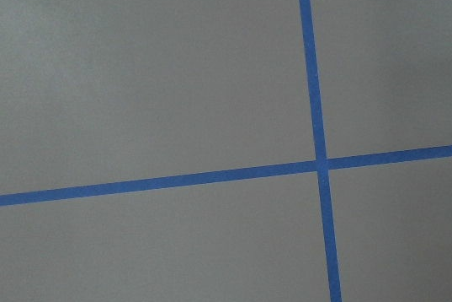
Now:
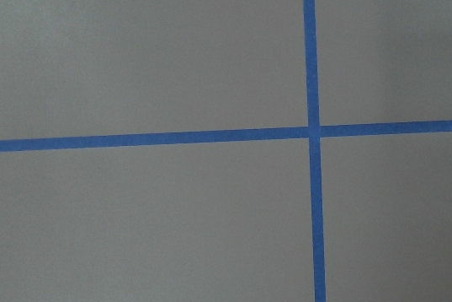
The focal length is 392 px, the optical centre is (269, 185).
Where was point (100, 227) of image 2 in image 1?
[121, 269]
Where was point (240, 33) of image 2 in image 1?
[245, 77]
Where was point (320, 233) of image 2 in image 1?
[334, 263]
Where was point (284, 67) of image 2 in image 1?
[289, 106]
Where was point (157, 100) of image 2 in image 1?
[170, 145]
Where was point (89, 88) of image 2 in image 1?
[106, 138]
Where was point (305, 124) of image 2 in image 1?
[313, 158]
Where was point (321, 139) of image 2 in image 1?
[330, 172]
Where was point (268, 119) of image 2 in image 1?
[276, 156]
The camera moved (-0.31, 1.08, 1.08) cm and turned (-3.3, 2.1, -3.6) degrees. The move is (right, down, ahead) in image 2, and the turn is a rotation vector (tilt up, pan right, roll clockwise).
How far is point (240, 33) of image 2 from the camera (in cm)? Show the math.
Match in image 1: (245, 77)
Lens distortion: small
Corrected for the turn = (245, 77) rotated by (3.3, -2.1, 3.6) degrees = (238, 50)
Shift in y = 50 − 33 = 17 px
Pixels from centre = 50 − 185 = -135 px
Depth = (focal length × move down − pixels from centre × move ahead) ÷ shift = (392 × 1.08 − (-135) × 1.08) ÷ 17 = (423.36 − (-145.8)) ÷ 17 = 569.16 ÷ 17 = 33.5 cm
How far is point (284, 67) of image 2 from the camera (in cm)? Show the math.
Match in image 1: (289, 106)
Lens distortion: small
Corrected for the turn = (289, 106) rotated by (3.3, -2.1, 3.6) degrees = (280, 83)
Shift in y = 83 − 67 = 16 px
Pixels from centre = 83 − 185 = -102 px
Depth = (focal length × move down − pixels from centre × move ahead) ÷ shift = (392 × 1.08 − (-102) × 1.08) ÷ 16 = (423.36 − (-110.16)) ÷ 16 = 533.52 ÷ 16 = 33.3 cm
